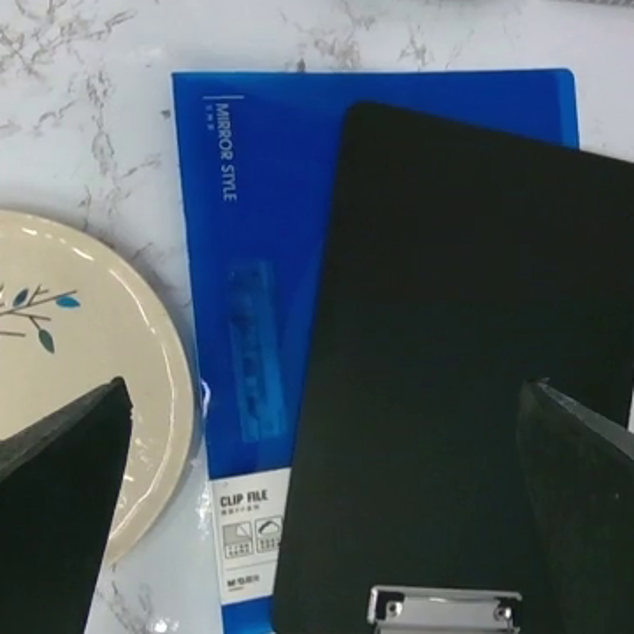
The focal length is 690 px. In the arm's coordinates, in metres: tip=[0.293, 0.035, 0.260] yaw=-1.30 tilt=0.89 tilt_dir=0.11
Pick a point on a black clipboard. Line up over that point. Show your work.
Black clipboard: pixel (475, 353)
Going straight down, the gripper lands at: (242, 344)
Offset right in the image ≈ 0.139 m
Offset up in the image ≈ -0.009 m
Image right, in the arm's axes = (cos(yaw), sin(yaw)) = (cos(-1.30), sin(-1.30)) = (0.267, -0.964)
Image up, in the arm's axes = (-sin(yaw), cos(yaw)) = (0.964, 0.267)
Move = offset right * image right + offset up * image up = 0.139 * (0.267, -0.964) + (-0.009) * (0.964, 0.267) = (0.028, -0.136) m
Goal = tip + move = (0.293, 0.035) + (0.028, -0.136) = (0.321, -0.101) m
Distance to move = sqrt(0.028^2 + (-0.136)^2) = 0.139 m
Already lined up (within 0.02 m)? 0.139 >= 0.02, so no
